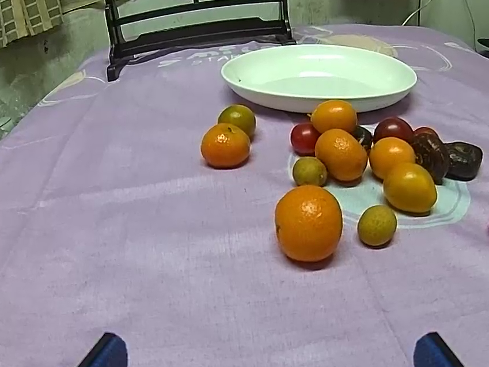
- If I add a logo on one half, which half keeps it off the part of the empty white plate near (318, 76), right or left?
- Left
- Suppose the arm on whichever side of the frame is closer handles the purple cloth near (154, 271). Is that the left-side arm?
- Yes
